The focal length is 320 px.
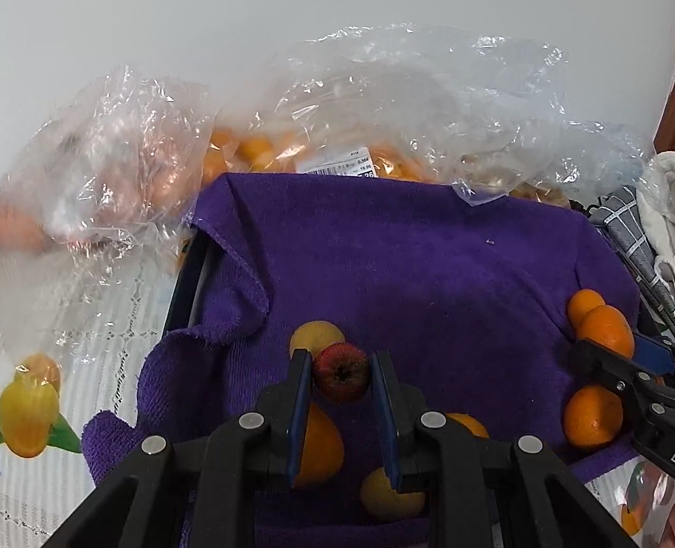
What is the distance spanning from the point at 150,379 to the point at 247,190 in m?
0.138

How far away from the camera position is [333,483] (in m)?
0.113

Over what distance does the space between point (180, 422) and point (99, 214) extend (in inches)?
5.89

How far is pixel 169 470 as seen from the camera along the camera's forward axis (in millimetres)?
57

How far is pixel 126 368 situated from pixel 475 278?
0.222m

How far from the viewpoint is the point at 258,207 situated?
0.205m

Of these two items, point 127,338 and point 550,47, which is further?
point 550,47

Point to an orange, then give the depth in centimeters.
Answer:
[319, 448], 10.3 centimeters

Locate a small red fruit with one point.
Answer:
(341, 373)

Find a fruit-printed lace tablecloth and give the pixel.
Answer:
[31, 412]

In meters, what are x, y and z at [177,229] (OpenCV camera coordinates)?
(-0.091, -0.025, 0.166)

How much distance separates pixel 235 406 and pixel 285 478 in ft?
0.254

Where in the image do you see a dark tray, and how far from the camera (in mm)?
(186,281), 145 mm

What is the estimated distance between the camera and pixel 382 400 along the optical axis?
8.6 centimetres

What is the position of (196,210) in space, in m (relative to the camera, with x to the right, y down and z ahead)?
(-0.082, -0.037, 0.173)

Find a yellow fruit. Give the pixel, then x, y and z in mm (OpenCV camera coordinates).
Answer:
(317, 336), at (-9, 27, 138)

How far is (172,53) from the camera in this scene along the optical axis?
207mm

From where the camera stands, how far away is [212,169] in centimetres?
20.1

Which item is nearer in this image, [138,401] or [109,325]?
[138,401]

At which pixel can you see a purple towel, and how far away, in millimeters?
[398, 270], 203 millimeters

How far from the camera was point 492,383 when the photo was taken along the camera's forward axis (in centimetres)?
15.4

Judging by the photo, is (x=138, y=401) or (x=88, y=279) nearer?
(x=138, y=401)

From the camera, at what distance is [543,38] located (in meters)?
0.222
